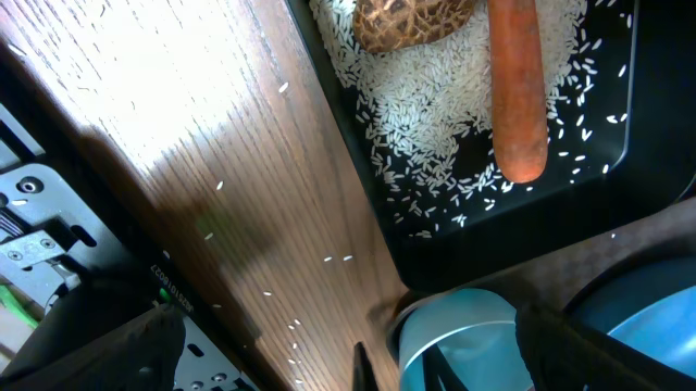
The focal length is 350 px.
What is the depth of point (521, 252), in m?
0.231
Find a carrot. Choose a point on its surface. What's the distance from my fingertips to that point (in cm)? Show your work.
Where the fingertips would meet: at (347, 321), depth ≈ 9.5 cm
Carrot: at (520, 150), depth ≈ 19.4 cm
Ahead = object depth − fingertip depth = 19.4 − 9.5 = 9.9 cm
Right of the fingertips ≈ 9.4 cm
Down from the fingertips ≈ -5.9 cm
Distance = √(ahead² + right² + down²) = √(9.9² + 9.4² + (-5.9)²) = 14.9 cm
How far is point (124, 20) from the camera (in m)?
0.166
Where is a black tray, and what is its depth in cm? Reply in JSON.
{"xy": [542, 218], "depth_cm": 24.3}
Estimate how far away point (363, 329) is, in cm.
30.0
